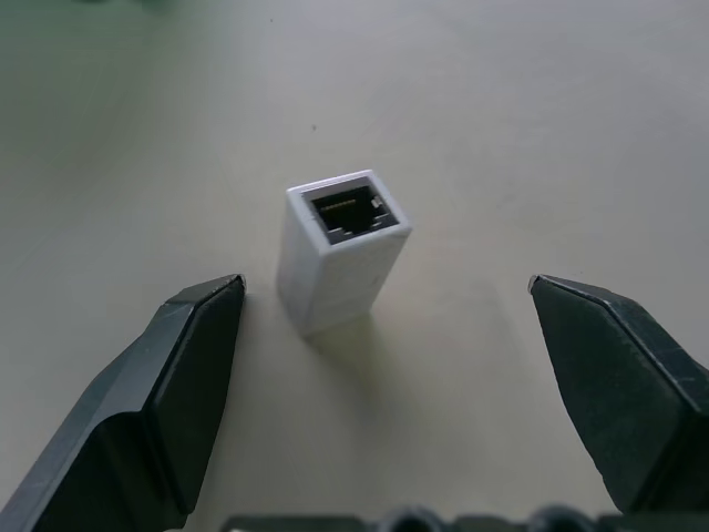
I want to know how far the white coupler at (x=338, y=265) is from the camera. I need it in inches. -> About 3.3 inches.
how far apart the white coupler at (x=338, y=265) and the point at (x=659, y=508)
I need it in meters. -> Somewhere around 0.064 meters.
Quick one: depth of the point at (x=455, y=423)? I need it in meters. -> Estimated at 0.100 meters.
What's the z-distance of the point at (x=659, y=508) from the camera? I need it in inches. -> I'd say 2.5 inches.
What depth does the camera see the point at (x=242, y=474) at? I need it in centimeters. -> I'd estimate 8.6 centimeters.
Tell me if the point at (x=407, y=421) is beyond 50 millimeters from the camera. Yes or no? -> yes
